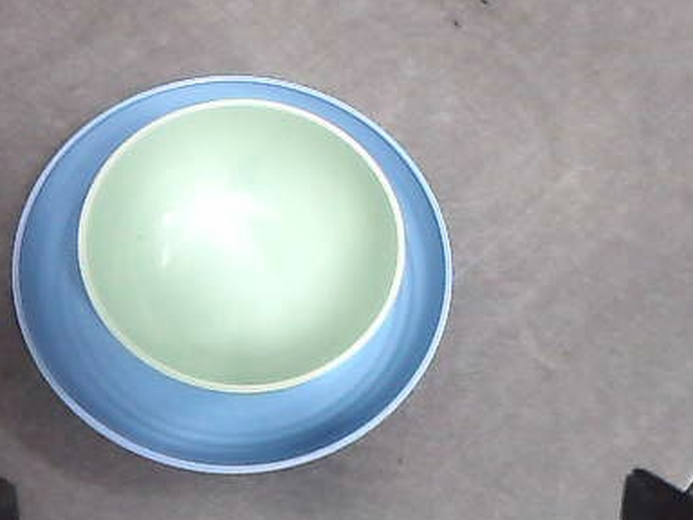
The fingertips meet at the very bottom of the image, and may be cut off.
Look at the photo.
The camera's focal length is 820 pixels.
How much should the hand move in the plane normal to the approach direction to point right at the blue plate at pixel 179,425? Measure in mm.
Move 65 mm to the left and 108 mm down.
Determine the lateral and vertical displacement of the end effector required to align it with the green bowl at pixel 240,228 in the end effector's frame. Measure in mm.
The in-plane displacement from the gripper axis to the green bowl at pixel 240,228 amounts to 42 mm to the left and 37 mm down.
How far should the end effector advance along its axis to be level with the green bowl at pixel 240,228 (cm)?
Around 28.6 cm to go.
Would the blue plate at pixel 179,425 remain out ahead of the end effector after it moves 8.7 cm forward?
Yes.
